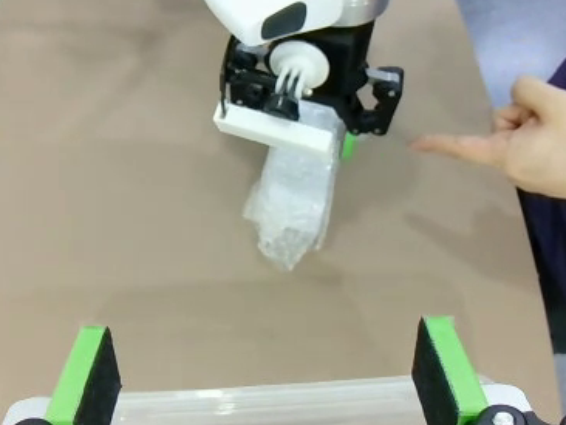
Q1. what is distance of point (124,87) to the camera
Use mm.
A1. Around 593 mm

Q2. what is distance of point (78,300) to the camera
Use mm.
A2. Around 495 mm

Q3. what is distance of point (161,285) to the camera
Use mm.
A3. Around 504 mm

Q4. what is distance of the bin at pixel (305,413) to the camera
Use mm.
A4. Around 465 mm

Q5. what is distance of point (458,226) to the camera
Use mm.
A5. Around 533 mm

Q6. what is distance of point (494,291) to the camera
Use mm.
A6. Around 506 mm

Q7. Let me know the depth of point (542,17). Use mm.
A7. Around 1884 mm

Q8. What's the depth to point (563,411), in mm?
A8. Around 1325 mm

